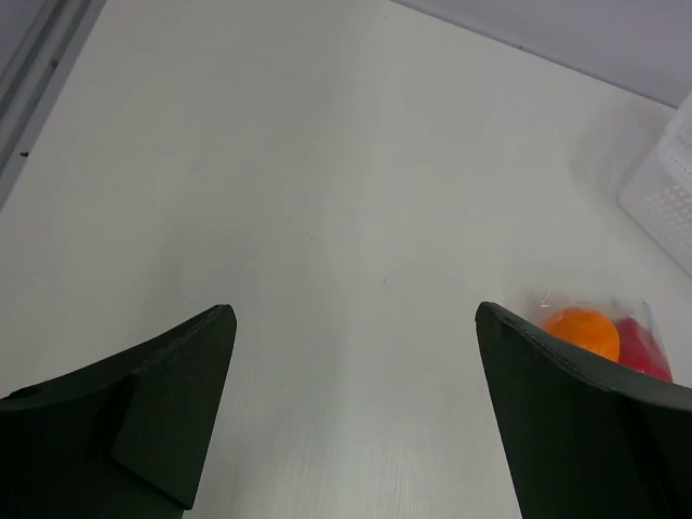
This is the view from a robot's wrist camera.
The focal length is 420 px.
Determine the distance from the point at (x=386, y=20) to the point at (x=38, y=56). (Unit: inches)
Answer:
16.5 in.
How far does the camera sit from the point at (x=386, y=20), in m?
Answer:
0.584 m.
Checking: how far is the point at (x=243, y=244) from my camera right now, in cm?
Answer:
40.8 cm.
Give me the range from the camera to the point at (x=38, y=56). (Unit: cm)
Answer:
41.8 cm.
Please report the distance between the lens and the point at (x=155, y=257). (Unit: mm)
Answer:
379 mm.
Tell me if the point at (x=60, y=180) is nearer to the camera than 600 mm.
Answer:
Yes.
